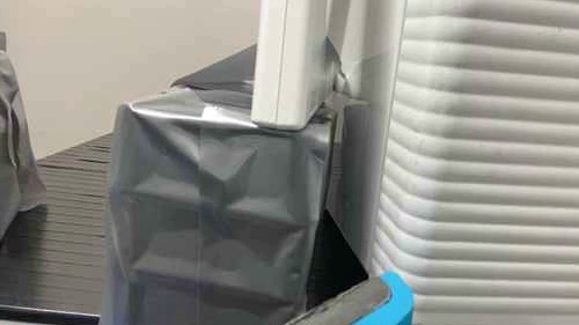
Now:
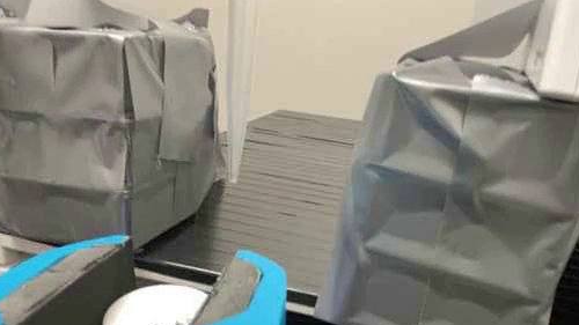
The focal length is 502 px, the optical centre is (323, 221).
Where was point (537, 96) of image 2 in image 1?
[255, 124]
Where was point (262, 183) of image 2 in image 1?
[87, 205]
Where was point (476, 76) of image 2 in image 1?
[206, 107]
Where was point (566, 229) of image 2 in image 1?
[301, 237]
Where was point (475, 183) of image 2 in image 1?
[219, 202]
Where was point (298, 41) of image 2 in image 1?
[154, 53]
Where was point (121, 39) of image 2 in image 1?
out of view
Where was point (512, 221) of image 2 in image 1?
[257, 234]
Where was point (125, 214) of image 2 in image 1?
out of view
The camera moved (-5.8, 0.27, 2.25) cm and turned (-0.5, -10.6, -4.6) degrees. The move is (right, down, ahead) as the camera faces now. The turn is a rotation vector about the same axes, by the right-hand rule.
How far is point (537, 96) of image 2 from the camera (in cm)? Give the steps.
In image 1: (255, 124)
Lens distortion: small
Corrected for the turn = (255, 124) rotated by (0.5, 10.6, 4.6) degrees = (356, 119)
Parallax in x = 356 - 537 = -181 px
Pixels from centre = 356 - 323 = 33 px
Depth = (focal length * move right - pixels from centre * move ahead) / parallax = (502 * (-5.8) - 33 * 2.25) / (-181) = (-2911.6 - 74.25) / (-181) = -2985.85 / (-181) = 16.5 cm
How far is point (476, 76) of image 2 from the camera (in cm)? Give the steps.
In image 1: (206, 107)
Lens distortion: small
Corrected for the turn = (206, 107) rotated by (0.5, 10.6, 4.6) degrees = (310, 100)
Parallax in x = 310 - 476 = -166 px
Pixels from centre = 310 - 323 = -13 px
Depth = (focal length * move right - pixels from centre * move ahead) / parallax = (502 * (-5.8) - (-13) * 2.25) / (-166) = (-2911.6 - (-29.25)) / (-166) = -2882.35 / (-166) = 17.4 cm
